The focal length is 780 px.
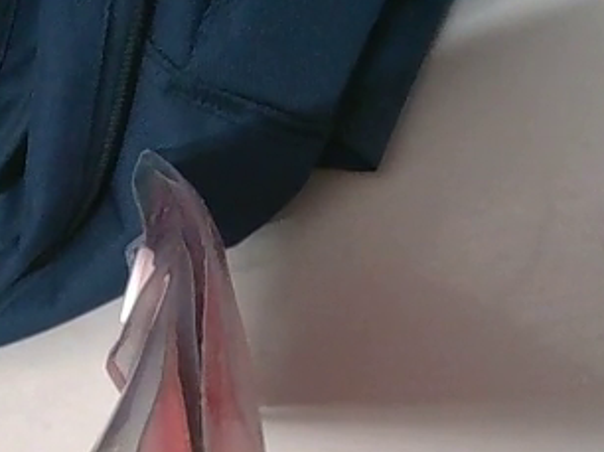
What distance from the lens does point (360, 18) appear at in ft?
0.605

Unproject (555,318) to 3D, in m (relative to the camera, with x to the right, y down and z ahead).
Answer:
(0.058, 0.022, 0.189)

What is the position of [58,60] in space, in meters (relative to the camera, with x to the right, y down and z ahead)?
(-0.058, -0.039, 0.182)

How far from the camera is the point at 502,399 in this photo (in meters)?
0.191

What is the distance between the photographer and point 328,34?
18.3cm

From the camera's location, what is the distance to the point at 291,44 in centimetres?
18.1

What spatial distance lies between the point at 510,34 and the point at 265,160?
69 mm

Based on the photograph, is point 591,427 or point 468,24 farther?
point 468,24

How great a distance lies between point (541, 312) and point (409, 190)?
0.047 metres

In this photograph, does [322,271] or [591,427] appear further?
[322,271]

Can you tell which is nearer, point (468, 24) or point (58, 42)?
point (58, 42)

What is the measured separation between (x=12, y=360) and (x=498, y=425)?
17.8 centimetres

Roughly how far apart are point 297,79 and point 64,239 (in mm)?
82

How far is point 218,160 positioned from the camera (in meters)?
0.192

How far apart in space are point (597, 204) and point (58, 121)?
0.129 metres

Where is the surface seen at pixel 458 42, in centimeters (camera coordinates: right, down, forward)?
(4.0, -4.7, 21.6)

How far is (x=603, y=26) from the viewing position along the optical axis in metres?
0.199

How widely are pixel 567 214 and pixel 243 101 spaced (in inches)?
3.16

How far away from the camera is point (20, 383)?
0.274 meters

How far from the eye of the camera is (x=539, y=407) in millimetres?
187

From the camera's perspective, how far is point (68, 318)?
0.810 feet
